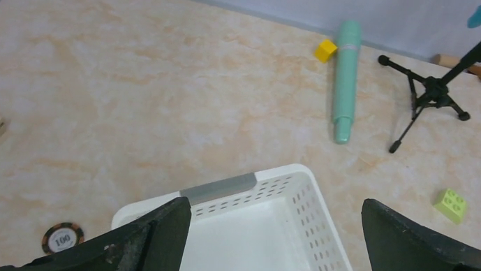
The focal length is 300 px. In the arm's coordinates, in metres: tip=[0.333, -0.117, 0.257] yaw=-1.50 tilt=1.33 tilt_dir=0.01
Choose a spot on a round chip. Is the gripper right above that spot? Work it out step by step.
Round chip: at (62, 237)
Where the gripper would land: (222, 268)
Error right in the picture ≈ -0.178 m
Error up in the picture ≈ 0.026 m
Picture right, in the arm's axes = (cos(yaw), sin(yaw)) = (cos(-1.50), sin(-1.50)) = (0.071, -0.997)
Picture up, in the arm's axes = (-sin(yaw), cos(yaw)) = (0.997, 0.071)
Move = error right × picture right + error up × picture up = -0.178 × (0.071, -0.997) + 0.026 × (0.997, 0.071) = (0.013, 0.179) m
Goal = tip + move = (0.333, -0.117) + (0.013, 0.179) = (0.346, 0.062) m
Length of the move = √(0.013² + 0.179²) = 0.179 m
Lined up (within 0.02 m)? 0.179 ≥ 0.02, so no
